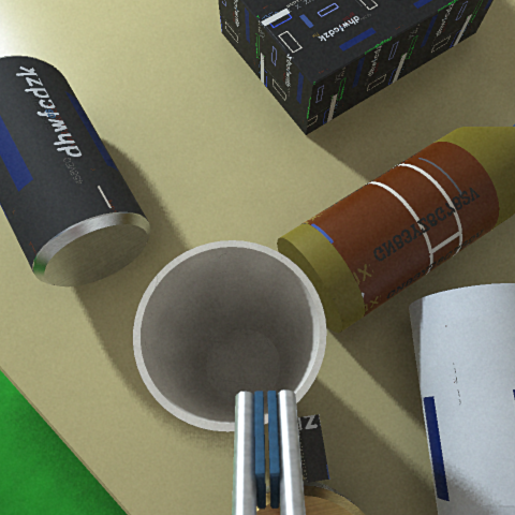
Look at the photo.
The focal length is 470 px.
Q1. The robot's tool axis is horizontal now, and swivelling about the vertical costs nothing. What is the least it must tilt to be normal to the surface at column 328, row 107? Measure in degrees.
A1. 0°.

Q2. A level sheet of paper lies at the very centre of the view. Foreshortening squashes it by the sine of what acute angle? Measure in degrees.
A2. 70°.

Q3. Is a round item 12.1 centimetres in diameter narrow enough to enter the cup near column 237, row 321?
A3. No.

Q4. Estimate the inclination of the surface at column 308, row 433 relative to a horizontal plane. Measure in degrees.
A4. 1°.

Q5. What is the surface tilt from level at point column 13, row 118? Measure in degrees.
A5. 1°.

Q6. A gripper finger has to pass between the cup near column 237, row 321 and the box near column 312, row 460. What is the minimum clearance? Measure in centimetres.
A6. 0.9 centimetres.

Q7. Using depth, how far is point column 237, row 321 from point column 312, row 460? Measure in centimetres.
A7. 9.0 centimetres.

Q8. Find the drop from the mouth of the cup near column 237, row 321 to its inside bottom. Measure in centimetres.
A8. 10.8 centimetres.

